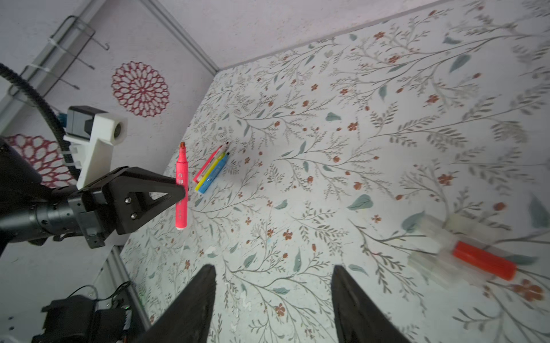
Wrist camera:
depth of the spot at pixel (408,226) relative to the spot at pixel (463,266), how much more 0.040 m
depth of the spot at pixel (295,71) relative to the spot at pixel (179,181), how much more 0.224 m
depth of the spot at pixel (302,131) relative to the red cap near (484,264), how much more 0.210 m
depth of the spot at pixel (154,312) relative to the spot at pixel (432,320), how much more 0.228 m
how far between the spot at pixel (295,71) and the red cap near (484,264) 0.456 m
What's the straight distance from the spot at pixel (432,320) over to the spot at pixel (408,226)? 0.085 m
